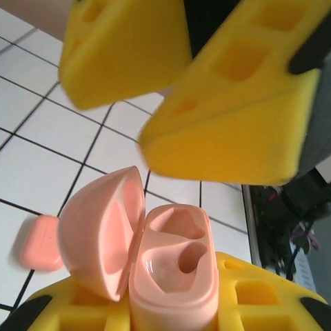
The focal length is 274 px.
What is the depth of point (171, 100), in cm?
6.1
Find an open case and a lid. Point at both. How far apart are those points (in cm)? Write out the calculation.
Open case: pixel (173, 269), depth ~ 6.9 cm
Lid: pixel (100, 234), depth ~ 5.6 cm
Difference in the image plane ~ 1.9 cm
Depth difference = 6.9 - 5.6 = 1.3 cm
Straight-line distance = sqrt(difference in the image plane**2 + depth difference**2) = sqrt(1.9**2 + 1.3**2) = 2.3 cm
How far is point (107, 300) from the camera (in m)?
0.062
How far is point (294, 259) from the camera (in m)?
0.468
